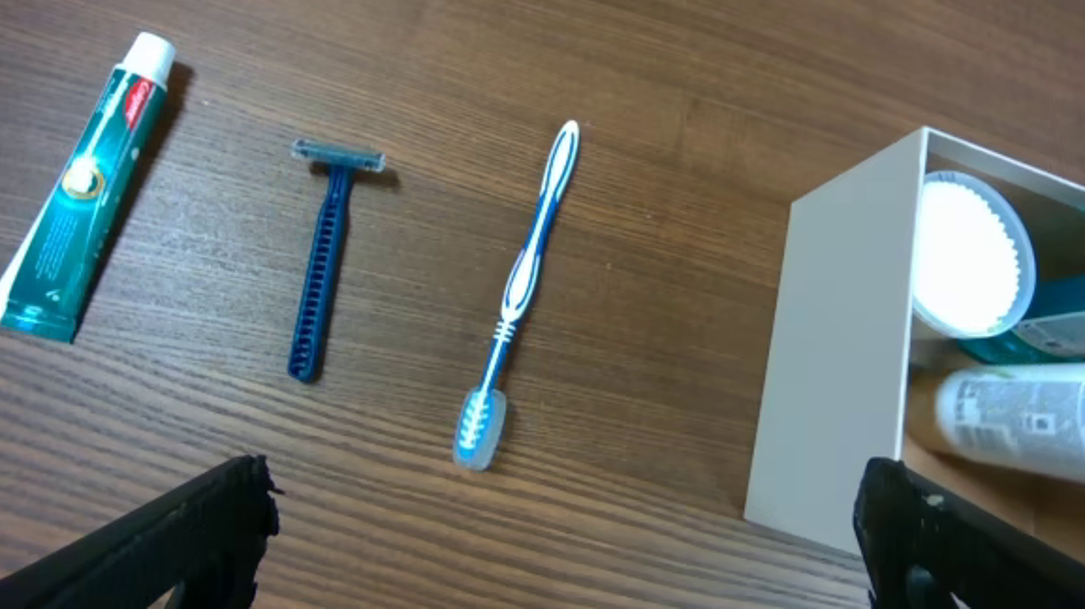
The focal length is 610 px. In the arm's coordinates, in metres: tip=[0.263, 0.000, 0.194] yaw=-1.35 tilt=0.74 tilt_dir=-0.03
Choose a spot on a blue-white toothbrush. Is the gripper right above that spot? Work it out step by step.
Blue-white toothbrush: pixel (480, 423)
Spot straight below the gripper: (472, 450)
Gap right in the picture ~ 0.003 m
Gap up in the picture ~ 0.012 m
Picture right, in the arm's axes = (cos(yaw), sin(yaw)) = (cos(-1.35), sin(-1.35)) = (0.219, -0.976)
Picture up, in the arm's axes = (-sin(yaw), cos(yaw)) = (0.976, 0.219)
Move = gap right * picture right + gap up * picture up = 0.003 * (0.219, -0.976) + 0.012 * (0.976, 0.219) = (0.012, 0.000) m
Goal = tip + move = (0.263, 0.000) + (0.012, 0.000) = (0.275, 0.000) m
Length of the move = sqrt(0.012**2 + 0.000**2) = 0.012 m
Lined up (within 0.02 m)? 0.012 < 0.02, so yes
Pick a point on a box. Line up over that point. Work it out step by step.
Box: pixel (832, 414)
Spot straight below the gripper: (472, 450)
Gap right in the picture ~ 0.152 m
Gap up in the picture ~ 0.016 m
Picture right, in the arm's axes = (cos(yaw), sin(yaw)) = (cos(-1.35), sin(-1.35)) = (0.219, -0.976)
Picture up, in the arm's axes = (-sin(yaw), cos(yaw)) = (0.976, 0.219)
Move = gap right * picture right + gap up * picture up = 0.152 * (0.219, -0.976) + 0.016 * (0.976, 0.219) = (0.049, -0.145) m
Goal = tip + move = (0.263, 0.000) + (0.049, -0.145) = (0.312, -0.145) m
Length of the move = sqrt(0.049**2 + (-0.145)**2) = 0.153 m
Lined up to begin with (within 0.02 m)? 0.153 >= 0.02, so no
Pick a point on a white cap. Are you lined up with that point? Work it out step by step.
White cap: pixel (149, 55)
Spot straight below the gripper: (472, 450)
Gap right in the picture ~ -0.158 m
Gap up in the picture ~ 0.175 m
Picture right, in the arm's axes = (cos(yaw), sin(yaw)) = (cos(-1.35), sin(-1.35)) = (0.219, -0.976)
Picture up, in the arm's axes = (-sin(yaw), cos(yaw)) = (0.976, 0.219)
Move = gap right * picture right + gap up * picture up = -0.158 * (0.219, -0.976) + 0.175 * (0.976, 0.219) = (0.136, 0.193) m
Goal = tip + move = (0.263, 0.000) + (0.136, 0.193) = (0.399, 0.193) m
Length of the move = sqrt(0.136**2 + 0.193**2) = 0.236 m
Lined up (within 0.02 m)? 0.236 >= 0.02, so no
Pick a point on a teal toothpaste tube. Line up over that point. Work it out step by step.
Teal toothpaste tube: pixel (36, 297)
Spot straight below the gripper: (472, 450)
Gap right in the picture ~ -0.187 m
Gap up in the picture ~ 0.060 m
Picture right, in the arm's axes = (cos(yaw), sin(yaw)) = (cos(-1.35), sin(-1.35)) = (0.219, -0.976)
Picture up, in the arm's axes = (-sin(yaw), cos(yaw)) = (0.976, 0.219)
Move = gap right * picture right + gap up * picture up = -0.187 * (0.219, -0.976) + 0.060 * (0.976, 0.219) = (0.018, 0.196) m
Goal = tip + move = (0.263, 0.000) + (0.018, 0.196) = (0.281, 0.196) m
Length of the move = sqrt(0.018**2 + 0.196**2) = 0.197 m
Lined up to begin with (within 0.02 m)? 0.197 >= 0.02, so no
